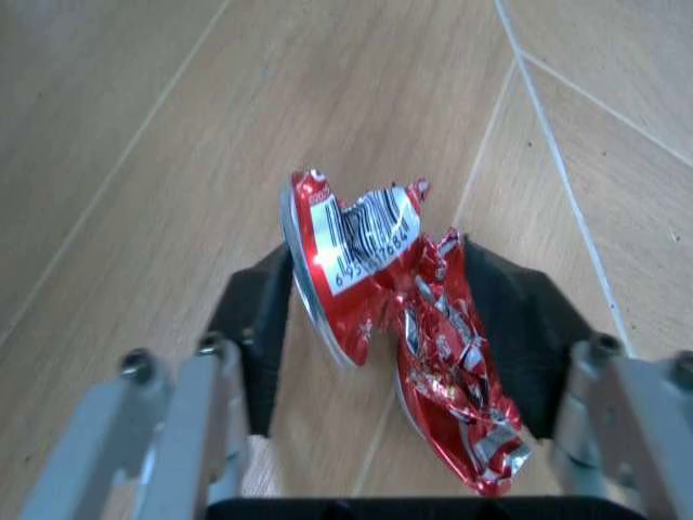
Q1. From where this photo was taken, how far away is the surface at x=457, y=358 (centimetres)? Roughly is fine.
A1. 13 centimetres.

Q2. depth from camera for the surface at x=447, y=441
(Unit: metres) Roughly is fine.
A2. About 0.13 metres.

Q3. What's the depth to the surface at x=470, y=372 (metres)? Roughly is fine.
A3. The depth is 0.13 metres.

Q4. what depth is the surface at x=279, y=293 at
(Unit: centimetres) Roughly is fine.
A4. The surface at x=279, y=293 sits about 11 centimetres away.

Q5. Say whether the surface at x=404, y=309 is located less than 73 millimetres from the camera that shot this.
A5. no

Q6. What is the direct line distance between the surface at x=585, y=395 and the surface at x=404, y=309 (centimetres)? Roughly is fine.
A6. I get 7 centimetres.

